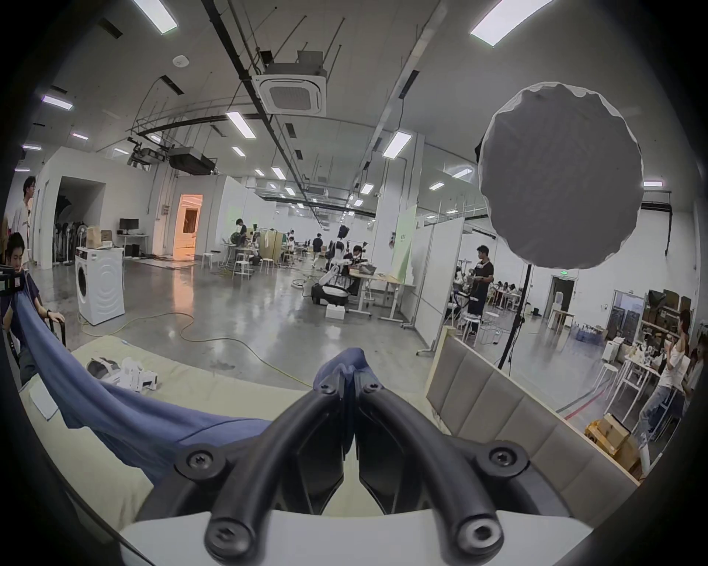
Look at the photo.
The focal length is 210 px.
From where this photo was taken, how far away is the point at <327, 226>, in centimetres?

roughly 697.0 centimetres

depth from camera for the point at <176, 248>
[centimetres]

roughly 521.1 centimetres

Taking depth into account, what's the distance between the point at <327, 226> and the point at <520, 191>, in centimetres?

roughly 676.8 centimetres

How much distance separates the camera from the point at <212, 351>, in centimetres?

roughly 166.0 centimetres

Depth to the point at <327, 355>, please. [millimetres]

roughly 2161 millimetres

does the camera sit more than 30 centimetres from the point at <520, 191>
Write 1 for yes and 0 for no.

1

